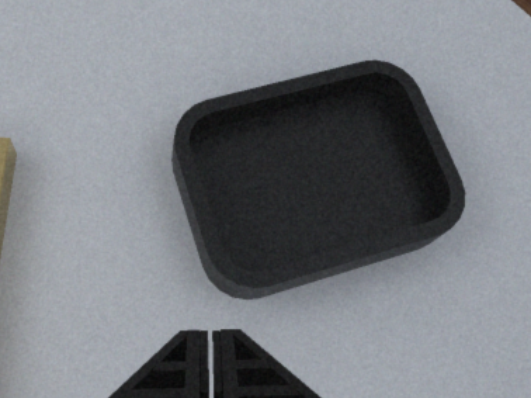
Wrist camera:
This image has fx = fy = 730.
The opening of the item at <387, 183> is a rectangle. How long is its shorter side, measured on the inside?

about 2.2 in

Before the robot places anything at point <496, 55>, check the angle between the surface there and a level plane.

about 0 deg

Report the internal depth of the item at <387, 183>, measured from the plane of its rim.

about 0.6 in

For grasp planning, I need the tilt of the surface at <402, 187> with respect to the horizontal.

about 0 deg

